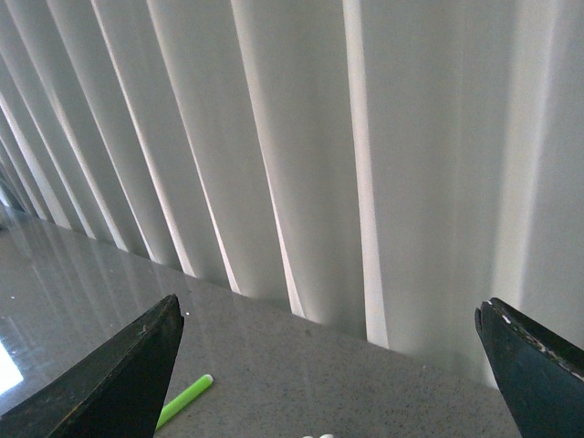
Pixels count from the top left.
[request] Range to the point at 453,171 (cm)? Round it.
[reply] 40 cm
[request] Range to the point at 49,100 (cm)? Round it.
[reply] 78 cm
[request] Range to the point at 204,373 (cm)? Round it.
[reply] 52 cm
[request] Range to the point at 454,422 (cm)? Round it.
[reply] 39 cm
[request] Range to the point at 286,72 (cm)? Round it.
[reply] 44 cm
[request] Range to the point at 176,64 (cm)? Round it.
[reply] 51 cm
